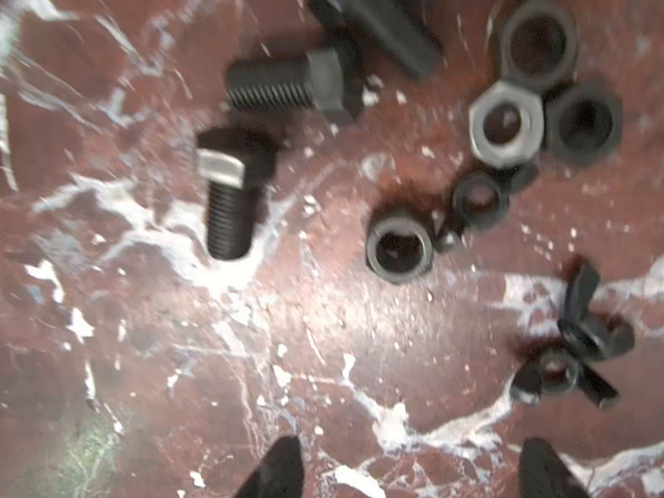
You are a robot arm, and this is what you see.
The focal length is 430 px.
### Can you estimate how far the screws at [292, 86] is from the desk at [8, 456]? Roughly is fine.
Going straight from the desk at [8, 456] to the screws at [292, 86] covers 8 inches.

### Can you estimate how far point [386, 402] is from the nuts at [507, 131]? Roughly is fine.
Going straight from the nuts at [507, 131] to point [386, 402] covers 5 inches.

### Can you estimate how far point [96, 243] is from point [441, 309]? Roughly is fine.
Going straight from point [441, 309] to point [96, 243] covers 5 inches.

